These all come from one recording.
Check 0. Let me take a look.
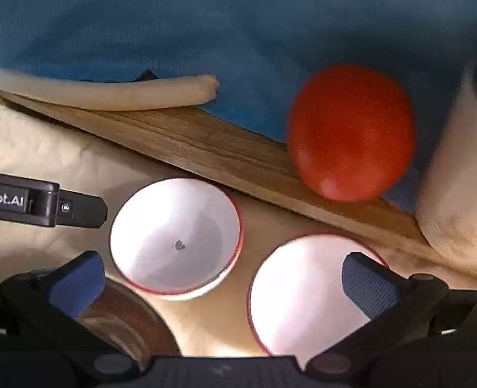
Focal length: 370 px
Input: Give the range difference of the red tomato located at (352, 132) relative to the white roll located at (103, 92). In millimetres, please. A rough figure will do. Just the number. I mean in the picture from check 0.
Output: -85
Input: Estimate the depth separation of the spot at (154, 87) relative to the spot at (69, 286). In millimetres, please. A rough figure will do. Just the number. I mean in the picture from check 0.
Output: 160
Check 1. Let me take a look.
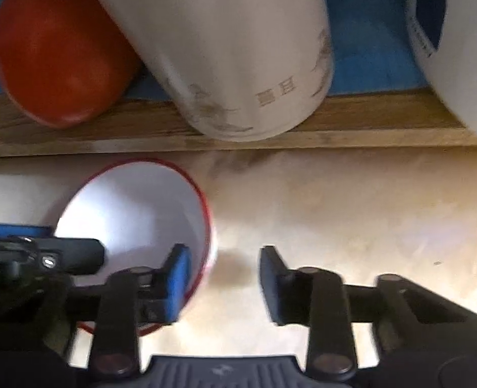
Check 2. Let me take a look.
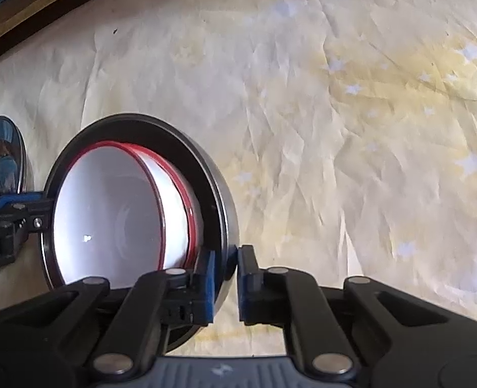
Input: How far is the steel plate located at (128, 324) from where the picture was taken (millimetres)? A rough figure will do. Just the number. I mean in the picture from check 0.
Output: 211
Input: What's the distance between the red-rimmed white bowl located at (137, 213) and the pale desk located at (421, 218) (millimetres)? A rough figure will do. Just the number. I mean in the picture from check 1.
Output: 132
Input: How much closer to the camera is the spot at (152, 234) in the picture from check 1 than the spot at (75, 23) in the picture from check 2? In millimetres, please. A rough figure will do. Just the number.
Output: 140
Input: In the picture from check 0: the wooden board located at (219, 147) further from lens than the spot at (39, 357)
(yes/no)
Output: yes
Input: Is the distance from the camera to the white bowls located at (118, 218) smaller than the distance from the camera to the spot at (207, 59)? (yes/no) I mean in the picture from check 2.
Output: yes
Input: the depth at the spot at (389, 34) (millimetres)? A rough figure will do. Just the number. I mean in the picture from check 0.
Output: 170
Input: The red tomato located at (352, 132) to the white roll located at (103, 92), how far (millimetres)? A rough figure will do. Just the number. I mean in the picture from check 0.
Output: 183
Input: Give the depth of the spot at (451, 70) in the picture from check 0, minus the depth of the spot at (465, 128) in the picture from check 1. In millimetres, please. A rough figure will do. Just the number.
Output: 54
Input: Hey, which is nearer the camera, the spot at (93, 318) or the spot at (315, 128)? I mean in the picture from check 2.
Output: spot at (93, 318)
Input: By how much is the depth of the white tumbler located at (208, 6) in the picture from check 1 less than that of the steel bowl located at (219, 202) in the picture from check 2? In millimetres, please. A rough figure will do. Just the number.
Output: 61
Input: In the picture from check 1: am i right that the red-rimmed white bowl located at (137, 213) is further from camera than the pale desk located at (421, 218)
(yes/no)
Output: yes
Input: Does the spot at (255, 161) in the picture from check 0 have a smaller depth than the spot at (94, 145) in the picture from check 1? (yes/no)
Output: no
